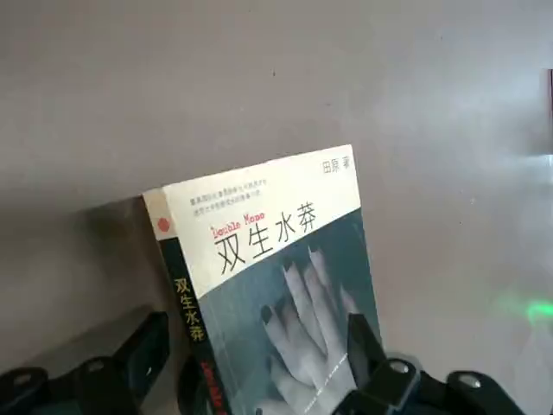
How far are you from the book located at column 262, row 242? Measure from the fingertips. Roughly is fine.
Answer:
~43 mm.
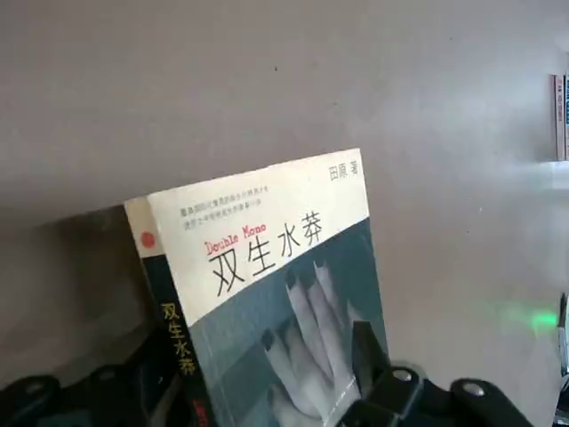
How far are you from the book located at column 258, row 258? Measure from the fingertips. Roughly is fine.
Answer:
~33 mm.
